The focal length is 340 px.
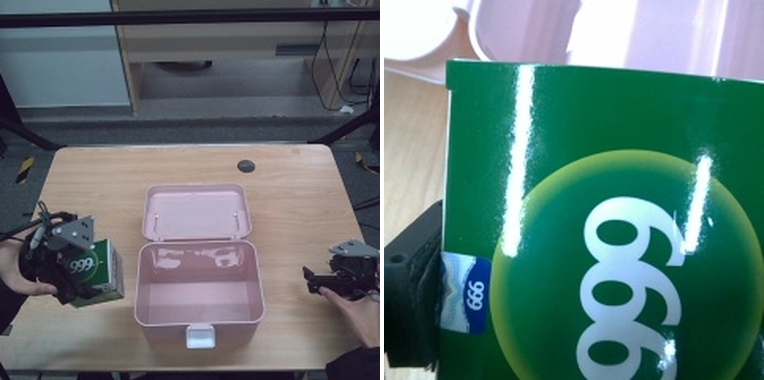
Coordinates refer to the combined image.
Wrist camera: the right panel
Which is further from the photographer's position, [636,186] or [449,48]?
[449,48]

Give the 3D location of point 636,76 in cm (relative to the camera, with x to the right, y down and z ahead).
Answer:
(1.3, -2.3, 7.0)

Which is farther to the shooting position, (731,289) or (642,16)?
(642,16)

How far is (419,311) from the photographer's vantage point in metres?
0.067

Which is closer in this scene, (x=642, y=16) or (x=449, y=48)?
(x=449, y=48)

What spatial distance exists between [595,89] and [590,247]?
0.032 m

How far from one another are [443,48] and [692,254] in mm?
178

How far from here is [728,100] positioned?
0.230 feet

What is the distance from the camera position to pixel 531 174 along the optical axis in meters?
0.071

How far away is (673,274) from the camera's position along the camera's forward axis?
0.070 metres

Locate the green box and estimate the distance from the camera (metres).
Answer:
(630, 222), 0.070 metres

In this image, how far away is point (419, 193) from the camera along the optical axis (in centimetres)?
28.9

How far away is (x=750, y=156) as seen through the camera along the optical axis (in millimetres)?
71

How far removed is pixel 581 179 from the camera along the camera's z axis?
2.78 inches

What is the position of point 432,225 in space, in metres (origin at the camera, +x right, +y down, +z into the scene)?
(-0.032, 0.008, 0.078)

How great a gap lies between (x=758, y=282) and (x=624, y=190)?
0.112ft

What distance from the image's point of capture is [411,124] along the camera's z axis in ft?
0.975

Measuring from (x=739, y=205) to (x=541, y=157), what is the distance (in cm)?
4.2
